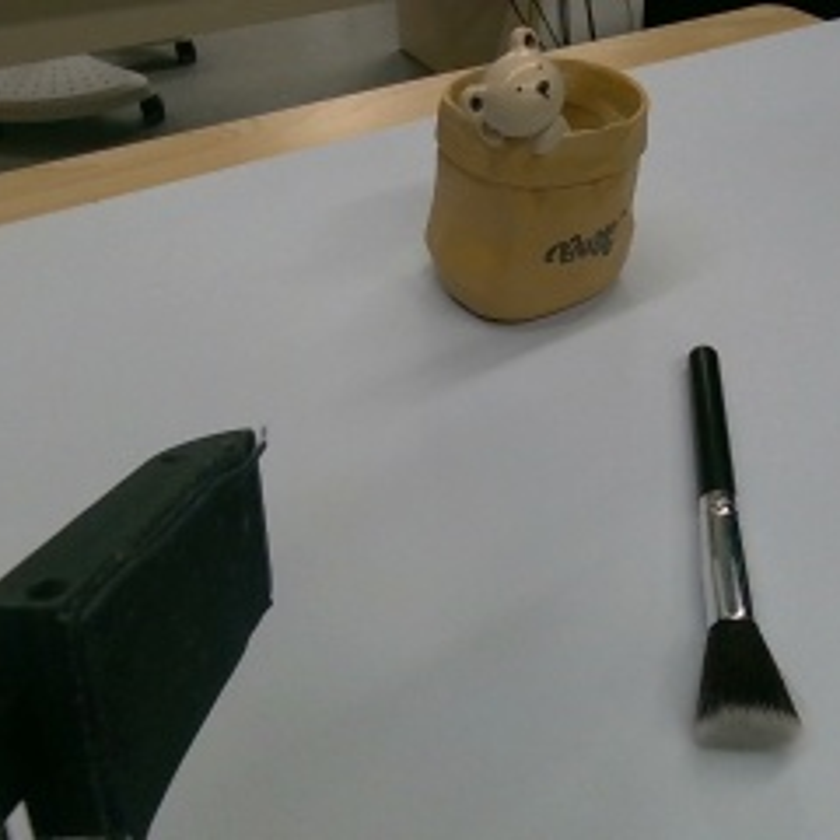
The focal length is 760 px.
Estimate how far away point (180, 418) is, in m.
0.26
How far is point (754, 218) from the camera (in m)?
0.37
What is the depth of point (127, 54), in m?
1.91
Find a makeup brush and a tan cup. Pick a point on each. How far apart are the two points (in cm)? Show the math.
Makeup brush: at (743, 708), depth ≈ 18.2 cm
Tan cup: at (530, 236), depth ≈ 27.6 cm
Gap in the image plane ≈ 14.5 cm
Depth gap = 27.6 − 18.2 = 9.4 cm
Total distance = √(gap in the image plane² + depth gap²) = √(14.5² + 9.4²) = 17.3 cm
